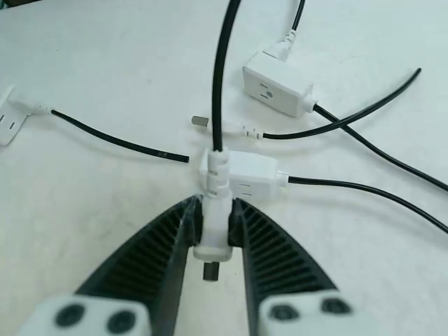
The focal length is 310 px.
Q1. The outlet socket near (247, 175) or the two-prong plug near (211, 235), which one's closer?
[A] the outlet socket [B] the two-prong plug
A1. B

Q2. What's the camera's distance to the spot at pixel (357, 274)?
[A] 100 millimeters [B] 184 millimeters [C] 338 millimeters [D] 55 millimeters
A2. B

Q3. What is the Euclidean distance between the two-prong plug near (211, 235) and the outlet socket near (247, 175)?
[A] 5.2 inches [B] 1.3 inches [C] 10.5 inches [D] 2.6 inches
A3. D

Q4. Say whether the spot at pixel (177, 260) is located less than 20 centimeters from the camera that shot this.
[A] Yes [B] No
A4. A

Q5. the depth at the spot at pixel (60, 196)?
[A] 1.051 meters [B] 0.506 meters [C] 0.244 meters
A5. C

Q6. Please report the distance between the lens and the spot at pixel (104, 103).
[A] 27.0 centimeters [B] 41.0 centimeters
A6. A

